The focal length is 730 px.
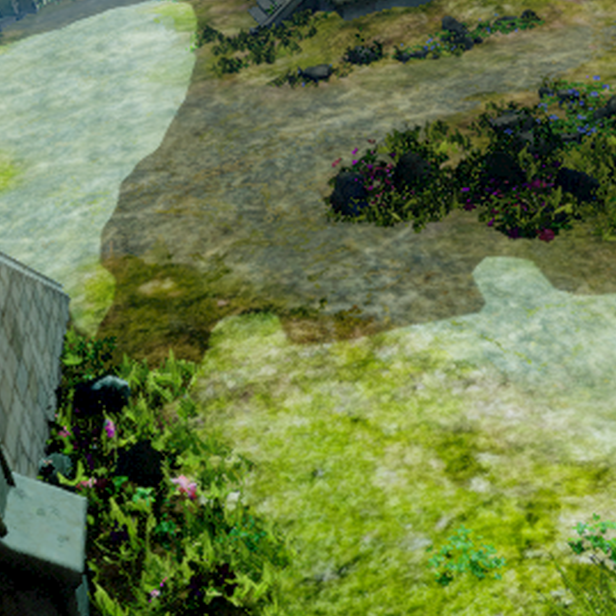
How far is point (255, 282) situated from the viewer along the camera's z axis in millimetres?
9544

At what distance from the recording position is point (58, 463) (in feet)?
22.7

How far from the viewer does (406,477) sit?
6.71 m

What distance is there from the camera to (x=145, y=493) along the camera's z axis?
6844mm

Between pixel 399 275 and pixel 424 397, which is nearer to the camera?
pixel 424 397

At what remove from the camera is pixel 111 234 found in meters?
11.1

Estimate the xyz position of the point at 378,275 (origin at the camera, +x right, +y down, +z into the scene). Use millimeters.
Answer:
(780, -458, 9361)

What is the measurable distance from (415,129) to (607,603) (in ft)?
27.4

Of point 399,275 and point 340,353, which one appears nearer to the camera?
point 340,353

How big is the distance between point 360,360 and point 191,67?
12467mm

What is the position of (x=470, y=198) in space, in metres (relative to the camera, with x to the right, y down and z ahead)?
(2.07, -1.54, 10.33)

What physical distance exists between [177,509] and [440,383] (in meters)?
2.77

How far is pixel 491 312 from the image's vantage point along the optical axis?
859 centimetres

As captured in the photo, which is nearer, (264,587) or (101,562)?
(264,587)

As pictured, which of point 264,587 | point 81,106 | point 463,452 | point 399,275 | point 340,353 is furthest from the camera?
point 81,106

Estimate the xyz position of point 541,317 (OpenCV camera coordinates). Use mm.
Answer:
(2292, -18, 8461)

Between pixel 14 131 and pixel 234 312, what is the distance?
995 cm

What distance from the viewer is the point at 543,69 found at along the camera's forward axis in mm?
14202

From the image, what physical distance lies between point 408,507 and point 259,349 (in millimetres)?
2607

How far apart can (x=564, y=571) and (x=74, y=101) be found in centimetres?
1531

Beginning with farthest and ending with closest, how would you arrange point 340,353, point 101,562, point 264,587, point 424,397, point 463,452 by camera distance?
point 340,353 → point 424,397 → point 463,452 → point 101,562 → point 264,587

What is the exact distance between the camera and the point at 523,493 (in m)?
6.32

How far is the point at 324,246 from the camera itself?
10.1 meters
